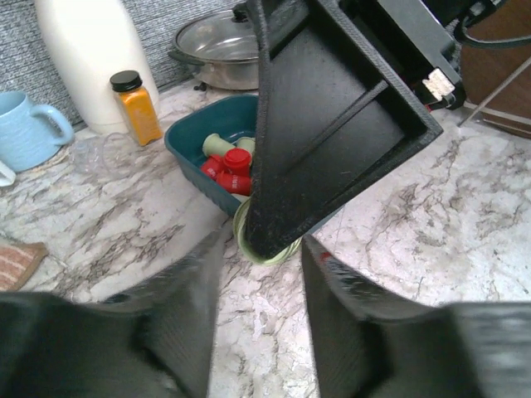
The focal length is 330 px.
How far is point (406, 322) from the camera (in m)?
0.033
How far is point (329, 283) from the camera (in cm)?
8.9
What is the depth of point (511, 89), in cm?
44.9
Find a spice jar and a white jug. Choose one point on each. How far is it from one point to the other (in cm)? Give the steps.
Spice jar: pixel (138, 106), depth: about 47.5 cm
White jug: pixel (91, 59), depth: about 45.5 cm
Difference across the image: about 8.6 cm
Depth difference = 47.5 - 45.5 = 2.0 cm
Distance = sqrt(difference across the image^2 + depth difference^2) = sqrt(8.6^2 + 2.0^2) = 8.8 cm
